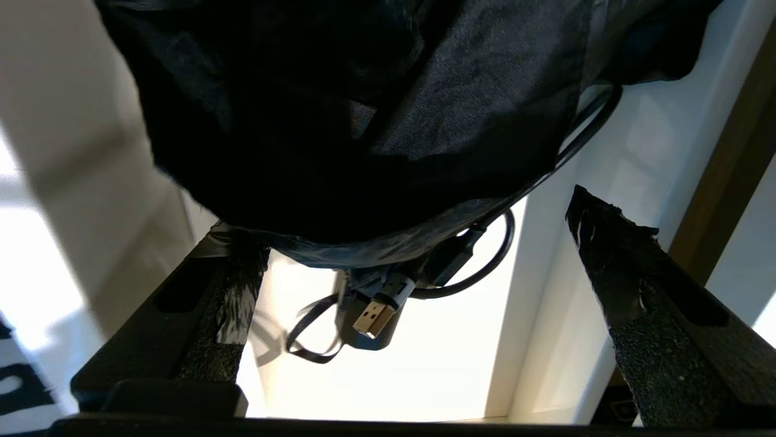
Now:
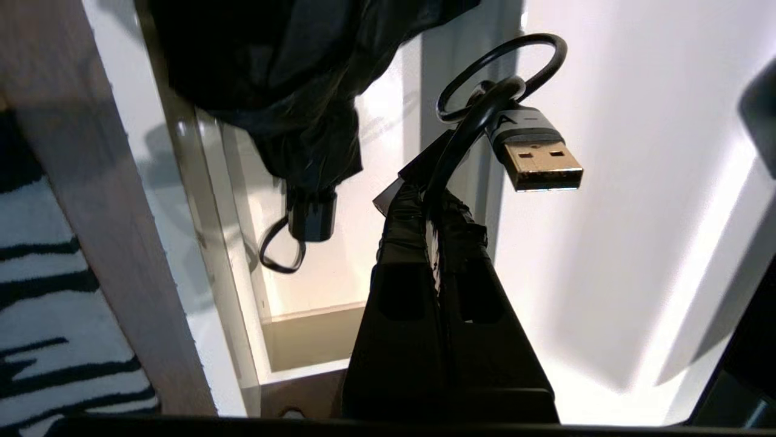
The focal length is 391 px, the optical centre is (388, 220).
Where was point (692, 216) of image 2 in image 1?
out of view
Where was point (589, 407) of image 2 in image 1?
out of view
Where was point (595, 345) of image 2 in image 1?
out of view
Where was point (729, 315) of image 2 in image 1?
out of view
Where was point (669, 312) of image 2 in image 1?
out of view
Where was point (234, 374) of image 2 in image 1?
out of view
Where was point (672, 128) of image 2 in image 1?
out of view
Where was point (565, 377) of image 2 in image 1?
out of view
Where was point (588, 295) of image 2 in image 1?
out of view
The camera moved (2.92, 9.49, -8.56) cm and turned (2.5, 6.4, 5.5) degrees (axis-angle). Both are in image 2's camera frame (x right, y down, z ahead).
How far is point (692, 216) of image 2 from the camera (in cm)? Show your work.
In image 1: out of view, so can't triangulate
Depth by eye ~ 30.0 cm
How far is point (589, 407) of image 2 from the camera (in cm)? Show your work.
In image 1: out of view, so can't triangulate
Depth by eye ~ 40.1 cm
